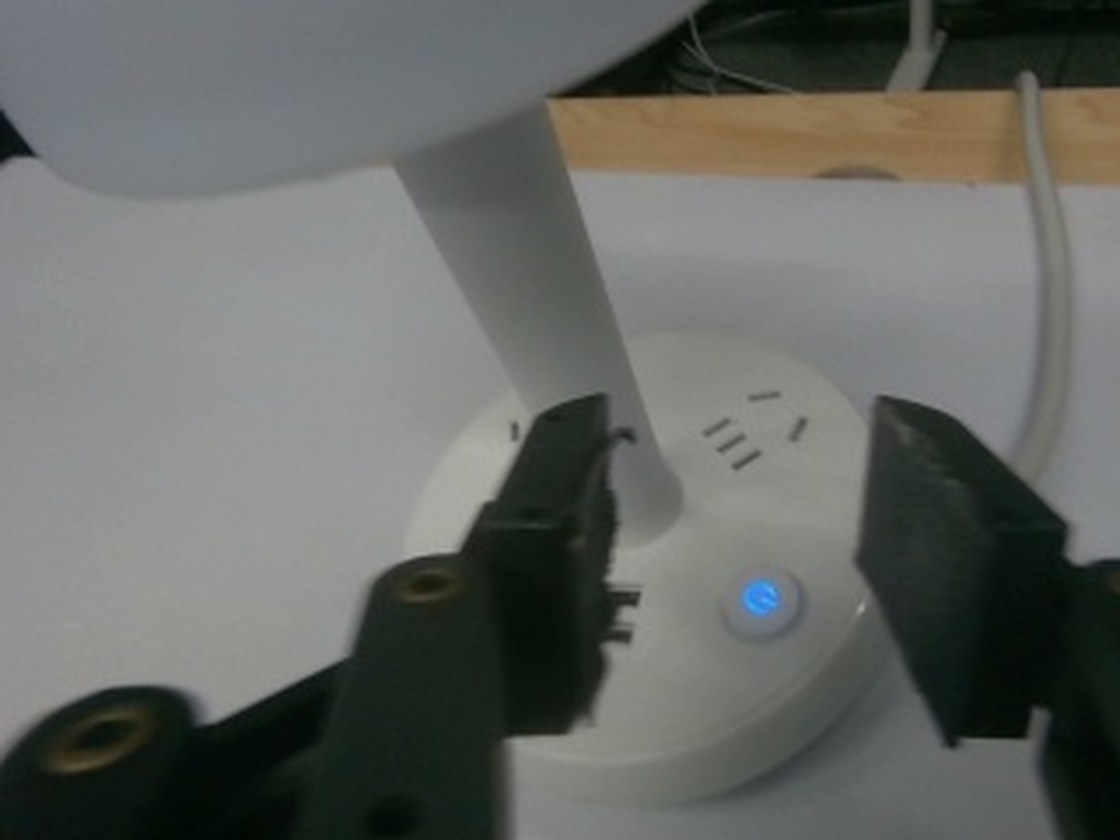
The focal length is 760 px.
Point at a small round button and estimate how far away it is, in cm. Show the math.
Position in the image: (764, 596)
Edges: (726, 602), (799, 602)
Apparent size = 799 - 726 = 73 px
True size ≈ 1.5 cm
Distance = focal length * true size / apparent size = 760 * 1.5 / 73 = 15.6 cm
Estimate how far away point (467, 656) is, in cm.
6.2
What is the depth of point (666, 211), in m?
0.298
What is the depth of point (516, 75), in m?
0.064
